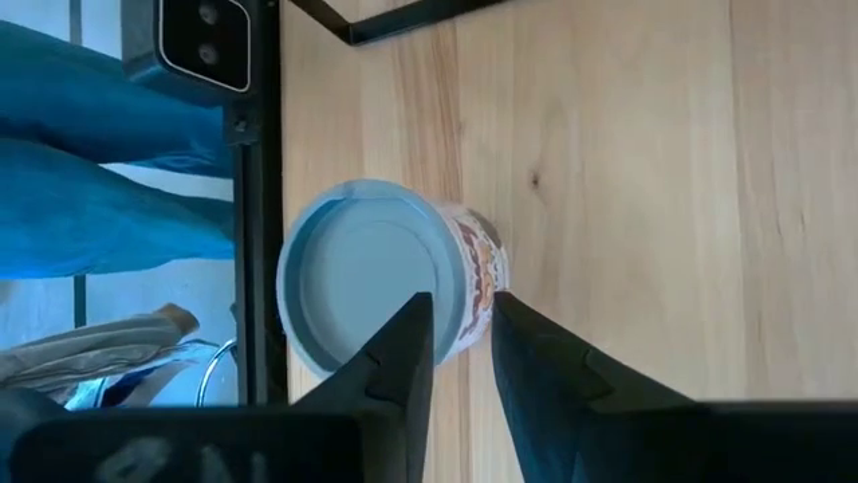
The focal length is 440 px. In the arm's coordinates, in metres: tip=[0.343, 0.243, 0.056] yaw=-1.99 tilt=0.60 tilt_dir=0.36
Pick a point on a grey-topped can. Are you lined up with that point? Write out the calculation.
Grey-topped can: pixel (382, 274)
Spot straight below the gripper: (481, 307)
Gap right in the picture ≈ -0.030 m
Gap up in the picture ≈ 0.008 m
Picture right, in the arm's axes = (cos(yaw), sin(yaw)) = (cos(-1.99), sin(-1.99)) = (-0.407, -0.913)
Picture up, in the arm's axes = (-sin(yaw), cos(yaw)) = (0.913, -0.407)
Move = gap right × picture right + gap up × picture up = -0.030 × (-0.407, -0.913) + 0.008 × (0.913, -0.407) = (0.020, 0.024) m
New position = tip + move = (0.343, 0.243) + (0.020, 0.024) = (0.363, 0.267) m
Length of the move = √(0.020² + 0.024²) = 0.031 m
Lined up (within 0.02 m)? 0.031 ≥ 0.02, so no
